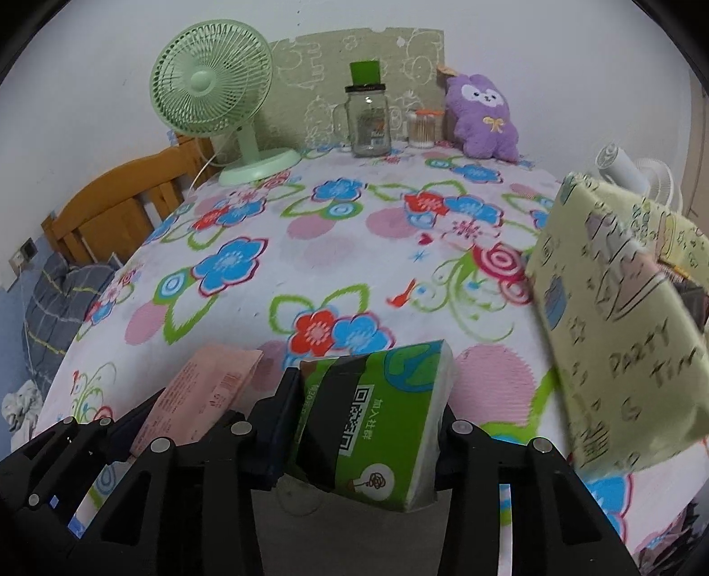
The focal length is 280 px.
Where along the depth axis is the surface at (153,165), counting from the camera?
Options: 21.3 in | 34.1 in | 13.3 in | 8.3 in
21.3 in
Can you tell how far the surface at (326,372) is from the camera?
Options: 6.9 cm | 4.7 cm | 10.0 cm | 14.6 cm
10.0 cm
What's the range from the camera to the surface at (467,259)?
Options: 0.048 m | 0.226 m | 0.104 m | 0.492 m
0.226 m
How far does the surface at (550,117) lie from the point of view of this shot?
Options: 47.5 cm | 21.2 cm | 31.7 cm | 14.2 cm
47.5 cm
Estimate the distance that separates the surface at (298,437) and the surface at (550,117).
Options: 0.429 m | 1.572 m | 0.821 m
0.821 m
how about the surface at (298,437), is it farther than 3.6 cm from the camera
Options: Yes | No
Yes
